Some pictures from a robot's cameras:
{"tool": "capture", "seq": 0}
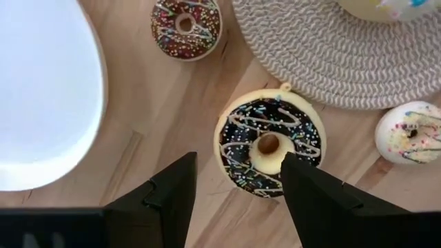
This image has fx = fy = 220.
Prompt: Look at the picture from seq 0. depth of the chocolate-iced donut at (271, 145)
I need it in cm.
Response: 17.1

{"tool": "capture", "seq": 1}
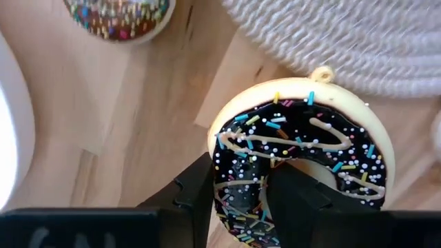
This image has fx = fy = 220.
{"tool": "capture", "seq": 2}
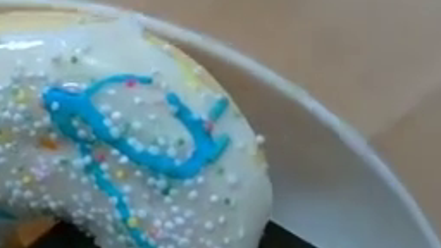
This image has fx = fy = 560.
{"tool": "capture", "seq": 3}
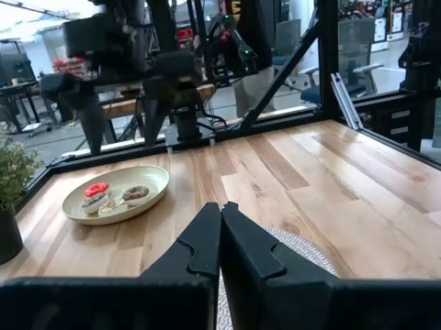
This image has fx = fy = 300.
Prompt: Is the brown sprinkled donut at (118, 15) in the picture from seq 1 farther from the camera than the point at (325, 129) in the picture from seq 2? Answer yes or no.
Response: no

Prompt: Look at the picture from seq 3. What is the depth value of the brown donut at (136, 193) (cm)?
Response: 55.0

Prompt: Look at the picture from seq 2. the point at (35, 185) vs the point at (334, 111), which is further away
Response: point at (334, 111)

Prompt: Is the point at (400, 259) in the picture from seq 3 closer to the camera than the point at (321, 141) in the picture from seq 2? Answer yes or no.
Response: no

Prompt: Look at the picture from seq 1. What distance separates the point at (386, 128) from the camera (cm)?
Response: 10.9

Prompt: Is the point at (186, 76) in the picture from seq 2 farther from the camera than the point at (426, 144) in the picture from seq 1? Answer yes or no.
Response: no

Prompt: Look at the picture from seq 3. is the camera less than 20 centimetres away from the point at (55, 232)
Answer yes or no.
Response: no

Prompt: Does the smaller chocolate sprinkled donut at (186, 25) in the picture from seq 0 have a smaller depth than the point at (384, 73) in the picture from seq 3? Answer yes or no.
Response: yes

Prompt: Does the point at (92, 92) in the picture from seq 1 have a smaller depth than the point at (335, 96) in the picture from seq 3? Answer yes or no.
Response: yes

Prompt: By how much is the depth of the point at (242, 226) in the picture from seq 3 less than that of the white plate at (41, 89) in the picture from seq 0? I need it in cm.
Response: 7.2

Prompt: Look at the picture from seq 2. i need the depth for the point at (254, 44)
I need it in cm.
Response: 12.2

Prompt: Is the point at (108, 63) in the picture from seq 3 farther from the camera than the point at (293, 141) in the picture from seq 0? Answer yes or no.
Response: yes

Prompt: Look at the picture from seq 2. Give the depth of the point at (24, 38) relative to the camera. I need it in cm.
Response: 7.9

